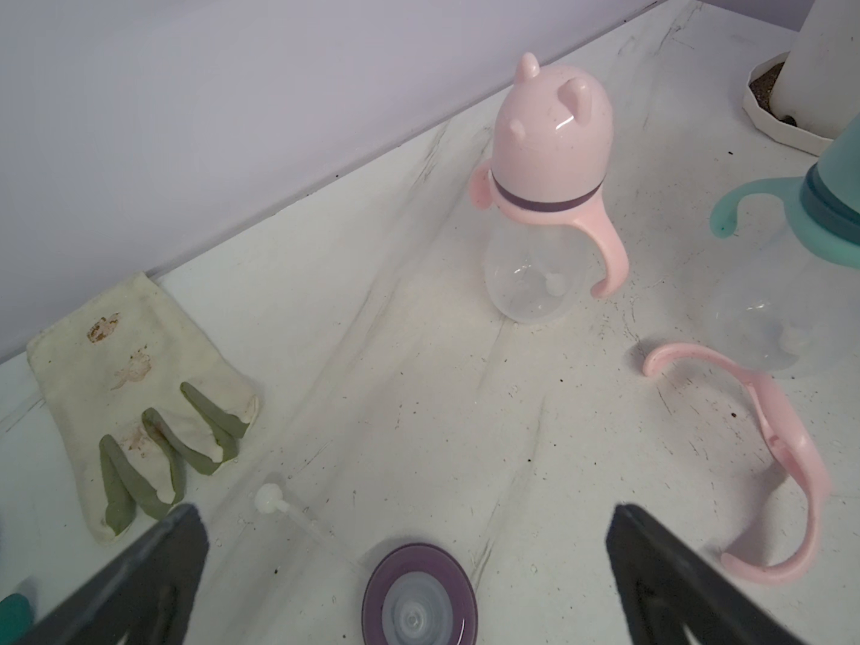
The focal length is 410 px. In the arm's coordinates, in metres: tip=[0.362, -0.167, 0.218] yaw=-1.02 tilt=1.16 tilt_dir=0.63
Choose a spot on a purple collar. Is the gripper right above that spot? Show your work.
Purple collar: pixel (418, 606)
Going straight down, the gripper lands at: (467, 599)
Offset right in the picture ≈ -0.027 m
Offset up in the picture ≈ -0.003 m
Picture right, in the arm's axes = (cos(yaw), sin(yaw)) = (cos(-1.02), sin(-1.02)) = (0.523, -0.852)
Picture up, in the arm's axes = (-sin(yaw), cos(yaw)) = (0.852, 0.523)
Move = offset right × picture right + offset up × picture up = -0.027 × (0.523, -0.852) + (-0.003) × (0.852, 0.523) = (-0.017, 0.021) m
New position = tip + move = (0.362, -0.167) + (-0.017, 0.021) = (0.345, -0.146) m
Distance to move = √((-0.017)² + 0.021²) = 0.027 m
Lined up (within 0.02 m)? 0.027 ≥ 0.02, so no
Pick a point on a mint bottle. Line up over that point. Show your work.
Mint bottle: pixel (859, 190)
Going straight down, the gripper lands at: (467, 599)
Offset right in the picture ≈ 0.201 m
Offset up in the picture ≈ 0.135 m
Picture right, in the arm's axes = (cos(yaw), sin(yaw)) = (cos(-1.02), sin(-1.02)) = (0.523, -0.852)
Picture up, in the arm's axes = (-sin(yaw), cos(yaw)) = (0.852, 0.523)
Move = offset right × picture right + offset up × picture up = 0.201 × (0.523, -0.852) + 0.135 × (0.852, 0.523) = (0.220, -0.101) m
New position = tip + move = (0.362, -0.167) + (0.220, -0.101) = (0.582, -0.268) m
Distance to move = √(0.220² + (-0.101)²) = 0.242 m
Already lined up (within 0.02 m)? 0.242 ≥ 0.02, so no
